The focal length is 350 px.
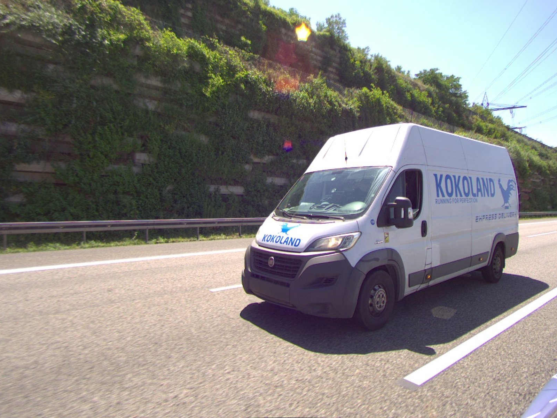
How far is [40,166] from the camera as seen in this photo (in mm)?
13250

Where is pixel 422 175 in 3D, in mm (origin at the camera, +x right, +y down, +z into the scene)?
(2186, -496, 5176)

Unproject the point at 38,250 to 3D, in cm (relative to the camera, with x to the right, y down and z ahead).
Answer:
(-691, 114, 1013)

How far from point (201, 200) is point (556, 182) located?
228 feet

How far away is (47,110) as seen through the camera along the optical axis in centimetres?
1325

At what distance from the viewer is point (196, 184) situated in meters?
16.7

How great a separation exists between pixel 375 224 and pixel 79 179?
13015 mm

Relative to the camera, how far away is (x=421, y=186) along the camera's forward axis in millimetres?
5236

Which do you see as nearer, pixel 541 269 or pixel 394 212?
pixel 394 212

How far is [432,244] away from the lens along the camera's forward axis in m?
4.88

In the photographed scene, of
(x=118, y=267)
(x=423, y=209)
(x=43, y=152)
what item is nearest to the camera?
(x=423, y=209)

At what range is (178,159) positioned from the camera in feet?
53.1

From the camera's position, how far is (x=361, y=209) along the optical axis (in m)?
4.62

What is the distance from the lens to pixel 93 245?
36.6 ft

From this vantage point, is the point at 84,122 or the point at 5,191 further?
the point at 84,122

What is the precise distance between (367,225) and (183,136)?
14.3 metres

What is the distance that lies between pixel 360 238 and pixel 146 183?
514 inches

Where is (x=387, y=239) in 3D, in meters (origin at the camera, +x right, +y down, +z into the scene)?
(1.35, 0.36, 4.25)

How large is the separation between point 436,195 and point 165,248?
27.2 ft

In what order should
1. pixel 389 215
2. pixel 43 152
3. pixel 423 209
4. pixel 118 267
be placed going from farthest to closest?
1. pixel 43 152
2. pixel 118 267
3. pixel 423 209
4. pixel 389 215

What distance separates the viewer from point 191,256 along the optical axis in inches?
362

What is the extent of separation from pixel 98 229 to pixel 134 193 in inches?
153
